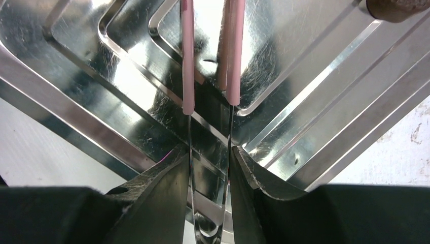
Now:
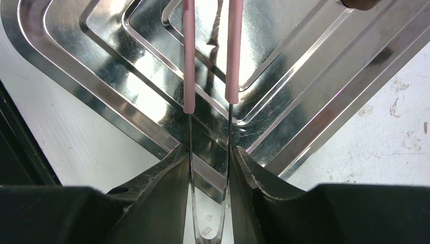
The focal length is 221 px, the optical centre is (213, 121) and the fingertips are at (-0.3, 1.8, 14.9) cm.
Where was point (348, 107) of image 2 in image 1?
[367, 136]
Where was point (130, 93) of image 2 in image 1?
[111, 117]
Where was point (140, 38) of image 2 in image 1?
[121, 51]
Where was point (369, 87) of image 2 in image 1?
[393, 114]
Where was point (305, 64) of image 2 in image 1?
[321, 84]
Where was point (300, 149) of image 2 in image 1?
[309, 179]
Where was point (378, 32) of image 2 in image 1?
[408, 48]
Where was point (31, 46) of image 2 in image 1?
out of view
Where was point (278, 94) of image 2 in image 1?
[287, 119]
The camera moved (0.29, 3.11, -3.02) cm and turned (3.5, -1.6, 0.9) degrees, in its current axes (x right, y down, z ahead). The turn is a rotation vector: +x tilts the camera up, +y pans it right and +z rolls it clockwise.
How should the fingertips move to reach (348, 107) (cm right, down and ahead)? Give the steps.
In image 1: (367, 136)
Lens distortion: small
Corrected for the turn = (367, 136) rotated by (-3.5, 1.6, -0.9) degrees = (378, 148)
Parallax in y = 148 - 107 = 41 px
Pixels from centre = 148 - 121 = 27 px
Depth = (focal length * move down - pixels from centre * move ahead) / parallax = (221 * 3.11 - 27 * (-3.02)) / 41 = (687.31 - (-81.54)) / 41 = 768.85 / 41 = 18.8 cm
Right of the camera ~ 11.7 cm
Down from the camera ~ -1.2 cm
From the fingertips = (right, down, depth) - fingertips = (11.7, -1.2, 18.8) - (-0.3, 1.8, 14.9) = (12.0, -3.0, 3.9) cm
Between the fingers? no
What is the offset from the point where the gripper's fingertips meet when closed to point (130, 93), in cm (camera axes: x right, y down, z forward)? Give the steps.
In image 1: (111, 117)
Lens distortion: small
Corrected for the turn = (111, 117) rotated by (-3.5, 1.6, -0.9) degrees = (118, 132)
Parallax in y = 132 - 93 = 39 px
Pixels from centre = 132 - 121 = 11 px
Depth = (focal length * move down - pixels from centre * move ahead) / parallax = (221 * 3.11 - 11 * (-3.02)) / 39 = (687.31 - (-33.22)) / 39 = 720.53 / 39 = 18.5 cm
Right of the camera = (x - centre x) * depth / focal length = (130 - 213) * 18.5 / 221 = -6.9 cm
Down from the camera = (y - centre y) * depth / focal length = (93 - 121) * 18.5 / 221 = -2.3 cm
From the fingertips = (right, down, depth) - fingertips = (-6.9, -2.3, 18.5) - (-0.3, 1.8, 14.9) = (-6.6, -4.1, 3.6) cm
Between the fingers? no
